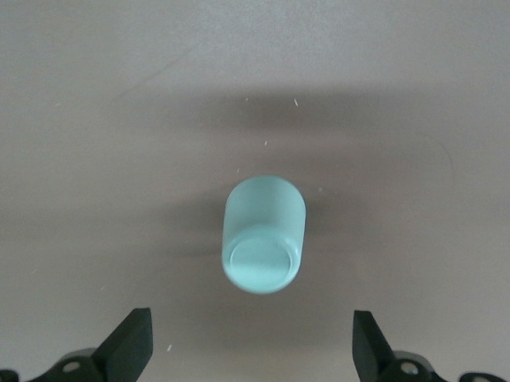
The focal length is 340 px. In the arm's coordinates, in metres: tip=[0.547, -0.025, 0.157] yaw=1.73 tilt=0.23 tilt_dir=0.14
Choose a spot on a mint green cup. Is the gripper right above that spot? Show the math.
Mint green cup: pixel (263, 234)
Where the gripper would land: (262, 245)
Error right in the picture ≈ 0.001 m
Error up in the picture ≈ 0.007 m
Picture right, in the arm's axes = (cos(yaw), sin(yaw)) = (cos(1.73), sin(1.73)) = (-0.159, 0.987)
Picture up, in the arm's axes = (-sin(yaw), cos(yaw)) = (-0.987, -0.159)
Move = error right × picture right + error up × picture up = 0.001 × (-0.159, 0.987) + 0.007 × (-0.987, -0.159) = (-0.007, 0.000) m
Target = tip + move = (0.547, -0.025) + (-0.007, 0.000) = (0.540, -0.025) m
Length of the move = √((-0.007)² + 0.000²) = 0.007 m
Lined up (within 0.02 m)? 0.007 < 0.02, so yes
